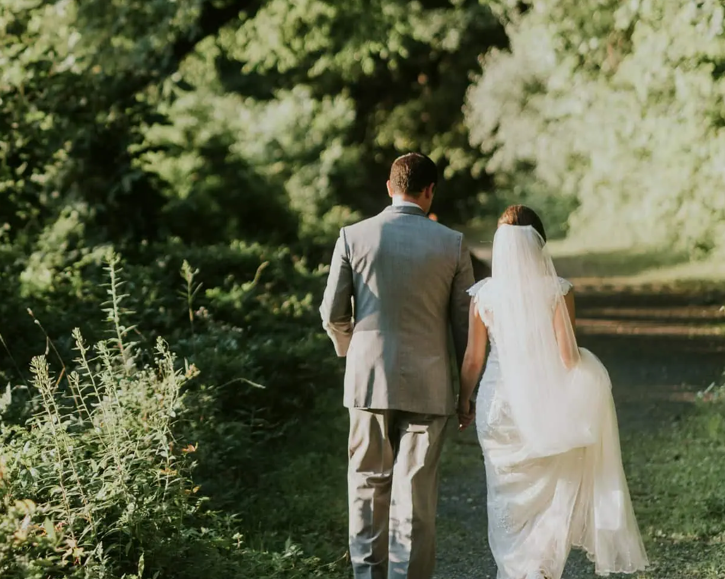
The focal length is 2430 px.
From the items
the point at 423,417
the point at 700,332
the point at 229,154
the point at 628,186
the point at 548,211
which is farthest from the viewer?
the point at 548,211

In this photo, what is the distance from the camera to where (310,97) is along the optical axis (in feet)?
216

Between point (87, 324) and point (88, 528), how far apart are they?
7.44 meters

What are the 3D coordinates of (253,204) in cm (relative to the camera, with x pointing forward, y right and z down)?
(3905, -175, -136)

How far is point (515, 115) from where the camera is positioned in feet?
203

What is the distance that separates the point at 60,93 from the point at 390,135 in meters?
52.8

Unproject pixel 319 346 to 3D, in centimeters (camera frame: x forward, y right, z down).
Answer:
(2001, -36, 47)

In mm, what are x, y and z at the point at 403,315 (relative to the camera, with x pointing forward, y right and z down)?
(11392, 192, 120)

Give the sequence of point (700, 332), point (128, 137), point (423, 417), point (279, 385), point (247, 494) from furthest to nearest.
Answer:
point (700, 332), point (128, 137), point (279, 385), point (247, 494), point (423, 417)

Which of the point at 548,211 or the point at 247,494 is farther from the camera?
the point at 548,211

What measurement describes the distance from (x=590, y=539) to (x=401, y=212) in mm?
1789

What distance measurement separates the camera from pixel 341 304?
1164 centimetres

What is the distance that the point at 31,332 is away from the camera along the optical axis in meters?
17.0

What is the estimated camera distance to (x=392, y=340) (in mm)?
11376

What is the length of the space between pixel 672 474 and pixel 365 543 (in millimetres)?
6505

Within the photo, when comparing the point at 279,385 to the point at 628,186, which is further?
the point at 628,186

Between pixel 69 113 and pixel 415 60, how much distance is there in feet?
168

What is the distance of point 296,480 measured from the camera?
1695 centimetres

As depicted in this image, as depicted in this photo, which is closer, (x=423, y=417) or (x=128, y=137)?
(x=423, y=417)

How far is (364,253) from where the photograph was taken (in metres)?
11.5

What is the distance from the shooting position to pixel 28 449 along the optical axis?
33.9 feet

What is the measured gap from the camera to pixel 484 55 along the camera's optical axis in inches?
2778

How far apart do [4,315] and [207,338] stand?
1478mm
